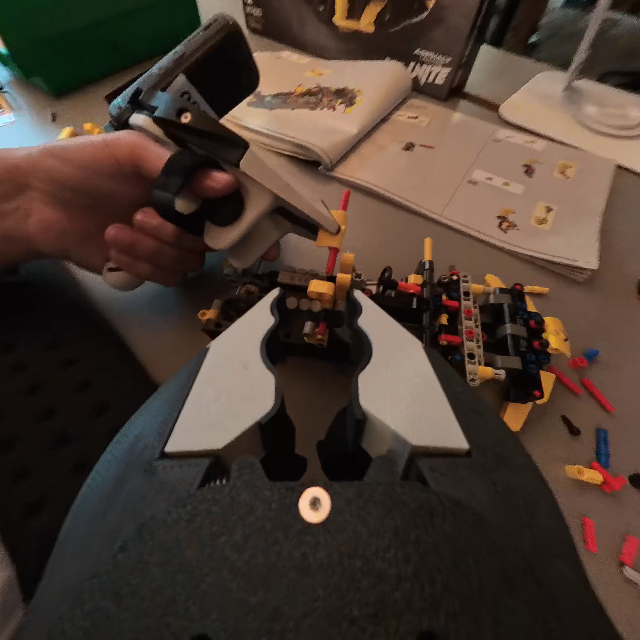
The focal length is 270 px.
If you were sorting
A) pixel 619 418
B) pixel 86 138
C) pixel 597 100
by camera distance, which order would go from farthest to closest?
1. pixel 597 100
2. pixel 619 418
3. pixel 86 138

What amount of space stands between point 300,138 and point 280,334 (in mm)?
243

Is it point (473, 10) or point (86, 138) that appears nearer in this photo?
point (86, 138)

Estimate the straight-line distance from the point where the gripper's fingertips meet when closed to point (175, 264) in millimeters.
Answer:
106

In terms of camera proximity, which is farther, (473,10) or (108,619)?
(473,10)

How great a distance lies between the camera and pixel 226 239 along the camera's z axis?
15.8cm

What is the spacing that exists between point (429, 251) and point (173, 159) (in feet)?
0.562

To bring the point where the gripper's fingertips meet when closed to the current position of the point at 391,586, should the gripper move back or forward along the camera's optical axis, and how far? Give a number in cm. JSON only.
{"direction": "back", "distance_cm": 11.2}

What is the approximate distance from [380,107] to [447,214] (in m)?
0.168

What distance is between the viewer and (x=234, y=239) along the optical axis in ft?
0.517

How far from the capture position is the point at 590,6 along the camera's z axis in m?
2.178

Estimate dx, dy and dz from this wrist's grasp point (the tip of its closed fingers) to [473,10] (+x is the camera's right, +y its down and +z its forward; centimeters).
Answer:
(16.7, -32.1, 13.9)

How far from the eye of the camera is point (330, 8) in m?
0.372

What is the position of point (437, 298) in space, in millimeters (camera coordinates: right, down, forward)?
(79, -15, 181)

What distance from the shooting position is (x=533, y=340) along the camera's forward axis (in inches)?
7.05

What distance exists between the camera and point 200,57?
185mm

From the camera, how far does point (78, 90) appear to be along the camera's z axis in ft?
1.256

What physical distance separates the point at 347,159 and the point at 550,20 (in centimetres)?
333.1

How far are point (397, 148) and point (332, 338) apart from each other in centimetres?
25.9

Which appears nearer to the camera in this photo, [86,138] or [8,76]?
[86,138]

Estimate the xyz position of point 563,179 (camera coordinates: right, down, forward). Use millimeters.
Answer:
(261, -151, 288)

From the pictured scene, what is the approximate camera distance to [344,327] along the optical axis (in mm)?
174

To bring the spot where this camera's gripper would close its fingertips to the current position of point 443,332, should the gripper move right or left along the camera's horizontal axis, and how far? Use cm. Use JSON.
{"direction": "right", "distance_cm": 8.2}

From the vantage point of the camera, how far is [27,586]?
12.6 centimetres

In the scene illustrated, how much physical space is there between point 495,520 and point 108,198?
231 millimetres

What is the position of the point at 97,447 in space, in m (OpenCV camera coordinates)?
(-0.128, 0.074, 0.155)

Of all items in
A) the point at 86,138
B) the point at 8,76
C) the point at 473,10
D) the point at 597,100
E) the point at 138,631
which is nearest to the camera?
the point at 138,631
